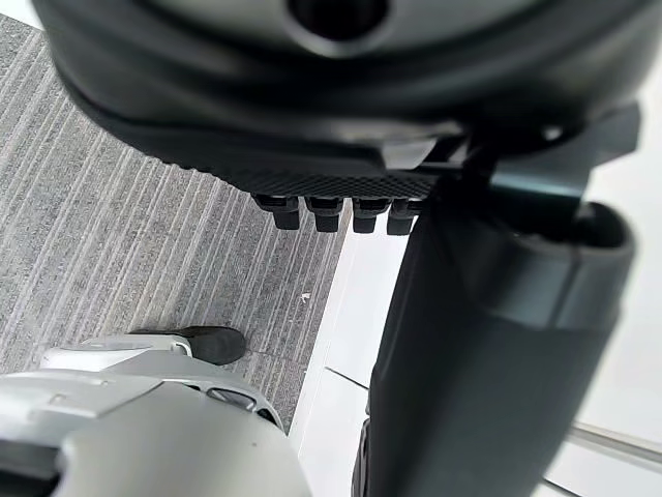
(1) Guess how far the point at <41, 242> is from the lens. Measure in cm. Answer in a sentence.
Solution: In this image, the depth of the point at <41, 242> is roughly 49.5 centimeters.
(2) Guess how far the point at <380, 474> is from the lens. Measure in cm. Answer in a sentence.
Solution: In this image, the depth of the point at <380, 474> is roughly 6.2 centimeters.
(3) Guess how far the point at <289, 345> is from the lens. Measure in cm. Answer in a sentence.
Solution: In this image, the depth of the point at <289, 345> is roughly 60.1 centimeters.
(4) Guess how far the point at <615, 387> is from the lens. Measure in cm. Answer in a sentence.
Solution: In this image, the depth of the point at <615, 387> is roughly 14.6 centimeters.
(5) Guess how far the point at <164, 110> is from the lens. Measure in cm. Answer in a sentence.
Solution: In this image, the depth of the point at <164, 110> is roughly 4.9 centimeters.
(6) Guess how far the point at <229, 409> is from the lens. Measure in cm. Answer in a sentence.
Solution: In this image, the depth of the point at <229, 409> is roughly 15.7 centimeters.
